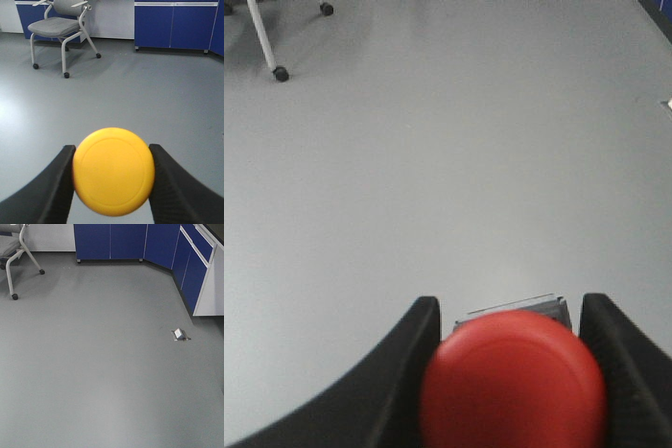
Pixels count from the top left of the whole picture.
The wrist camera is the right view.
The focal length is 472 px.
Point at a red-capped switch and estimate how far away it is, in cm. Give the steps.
Pixel: (514, 388)
Endpoints: (423, 385), (604, 385)
Span in pixels = 604 - 423 = 181 px
Physical span ≈ 3.6 cm
Distance from the camera = focal length * physical span / span in pixels = 472 * 3.6 / 181 = 9.4 cm
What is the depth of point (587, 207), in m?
1.439
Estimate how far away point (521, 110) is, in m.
1.731
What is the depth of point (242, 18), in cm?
218.8
